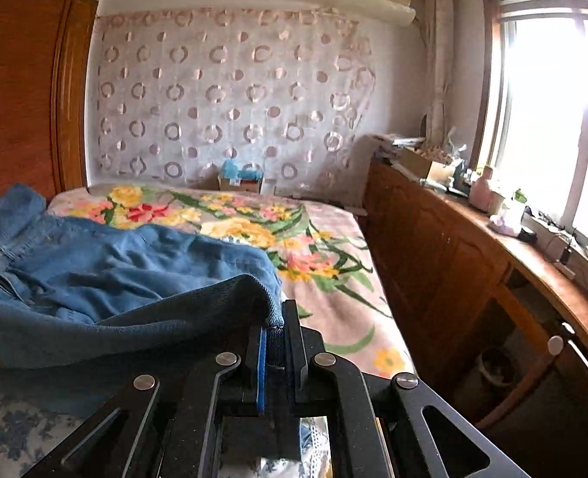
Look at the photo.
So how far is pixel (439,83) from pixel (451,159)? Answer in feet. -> 1.9
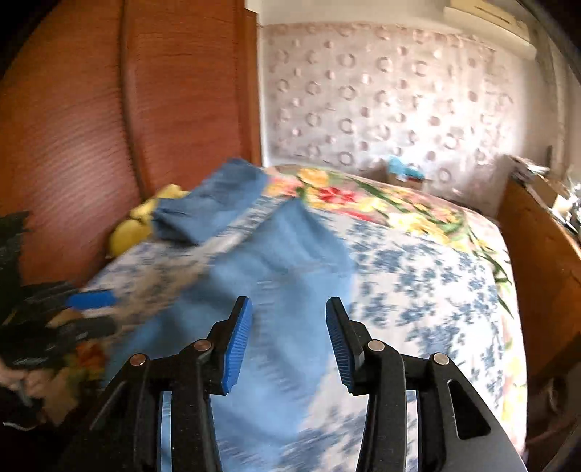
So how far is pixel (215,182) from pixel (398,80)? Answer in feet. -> 5.9
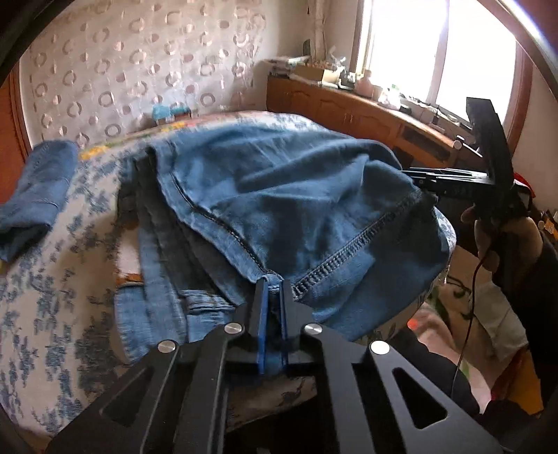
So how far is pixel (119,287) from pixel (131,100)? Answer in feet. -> 6.4
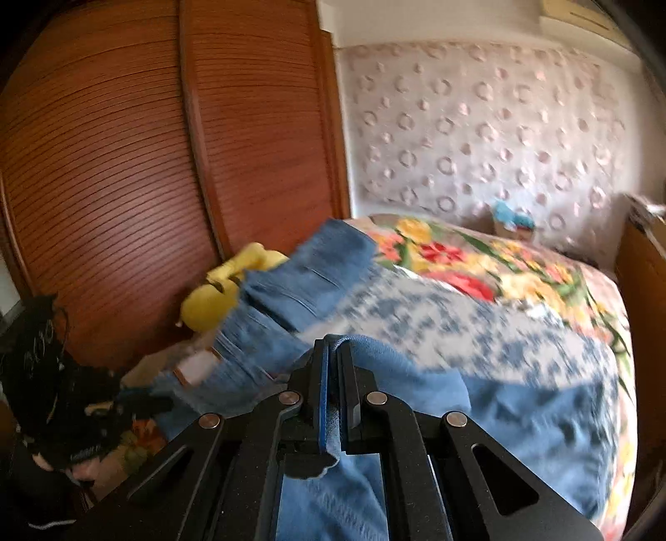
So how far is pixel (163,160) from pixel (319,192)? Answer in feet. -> 2.4
